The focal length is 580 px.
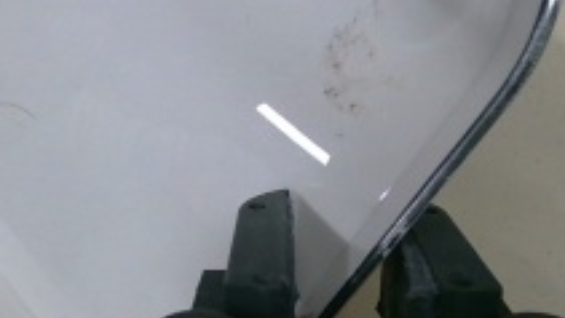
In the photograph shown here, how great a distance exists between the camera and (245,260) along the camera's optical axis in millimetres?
79

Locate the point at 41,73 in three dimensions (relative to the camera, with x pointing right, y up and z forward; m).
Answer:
(-0.058, 0.020, 0.142)

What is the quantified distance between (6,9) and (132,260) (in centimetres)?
7.4

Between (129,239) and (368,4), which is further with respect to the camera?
(129,239)

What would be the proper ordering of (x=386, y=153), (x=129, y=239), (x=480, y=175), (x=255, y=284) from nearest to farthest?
(x=255, y=284) → (x=386, y=153) → (x=129, y=239) → (x=480, y=175)

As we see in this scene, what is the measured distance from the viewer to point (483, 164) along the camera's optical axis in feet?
0.470

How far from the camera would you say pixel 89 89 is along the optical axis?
0.133 meters

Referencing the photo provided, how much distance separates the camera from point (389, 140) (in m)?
0.094

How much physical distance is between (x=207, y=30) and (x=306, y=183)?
0.121 ft

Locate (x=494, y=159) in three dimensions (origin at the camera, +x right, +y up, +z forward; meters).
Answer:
(0.052, 0.000, 0.143)

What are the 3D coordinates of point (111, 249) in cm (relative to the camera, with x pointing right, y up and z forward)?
(-3.7, -2.0, 12.6)

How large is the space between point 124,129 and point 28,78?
0.121 ft

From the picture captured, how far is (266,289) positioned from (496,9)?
0.053 meters

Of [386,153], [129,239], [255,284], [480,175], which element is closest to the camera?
[255,284]

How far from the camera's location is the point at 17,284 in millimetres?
140

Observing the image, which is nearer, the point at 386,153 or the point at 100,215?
the point at 386,153

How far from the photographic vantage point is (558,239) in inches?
5.26

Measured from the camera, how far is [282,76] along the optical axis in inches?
4.08

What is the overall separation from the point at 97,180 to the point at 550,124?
109mm

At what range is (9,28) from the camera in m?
0.148

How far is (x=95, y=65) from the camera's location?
13.2 cm

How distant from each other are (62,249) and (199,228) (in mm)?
42

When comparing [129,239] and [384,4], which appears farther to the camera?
[129,239]
